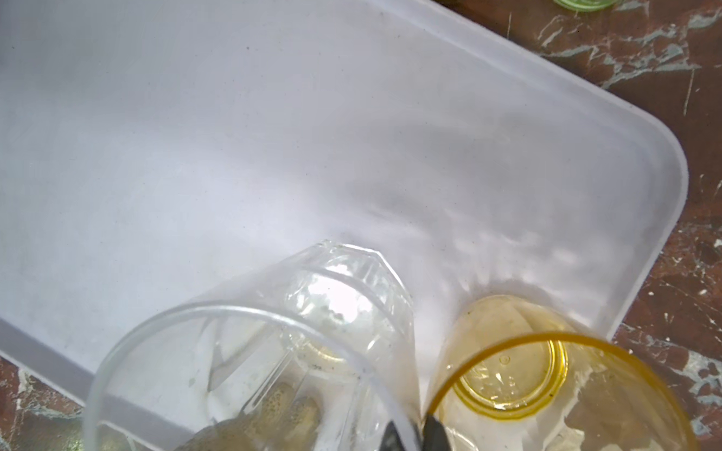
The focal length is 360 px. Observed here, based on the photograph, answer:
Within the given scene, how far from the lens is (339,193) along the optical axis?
0.206 metres

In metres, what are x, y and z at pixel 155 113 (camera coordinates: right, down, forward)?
(-0.115, -0.059, 0.227)

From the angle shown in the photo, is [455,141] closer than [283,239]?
Yes

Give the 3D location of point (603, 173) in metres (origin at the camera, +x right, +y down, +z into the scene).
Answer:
(0.125, -0.025, 0.174)

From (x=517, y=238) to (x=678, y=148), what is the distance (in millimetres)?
84

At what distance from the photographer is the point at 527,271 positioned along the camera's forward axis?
0.186m

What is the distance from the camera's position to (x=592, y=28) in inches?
6.86

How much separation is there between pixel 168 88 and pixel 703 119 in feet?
0.945

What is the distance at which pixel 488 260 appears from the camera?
0.623 ft

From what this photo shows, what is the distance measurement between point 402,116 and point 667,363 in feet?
0.618

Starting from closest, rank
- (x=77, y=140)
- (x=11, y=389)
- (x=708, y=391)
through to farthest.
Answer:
(x=708, y=391)
(x=77, y=140)
(x=11, y=389)

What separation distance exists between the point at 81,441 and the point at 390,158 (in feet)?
0.839

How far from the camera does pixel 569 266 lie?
181mm

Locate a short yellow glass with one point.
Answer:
(562, 418)

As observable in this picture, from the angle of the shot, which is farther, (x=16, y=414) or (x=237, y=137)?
(x=16, y=414)

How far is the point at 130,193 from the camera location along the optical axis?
0.767 ft

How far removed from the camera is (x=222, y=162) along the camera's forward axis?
0.722 ft

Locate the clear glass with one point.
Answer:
(253, 379)

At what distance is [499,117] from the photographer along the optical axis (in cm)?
18.4
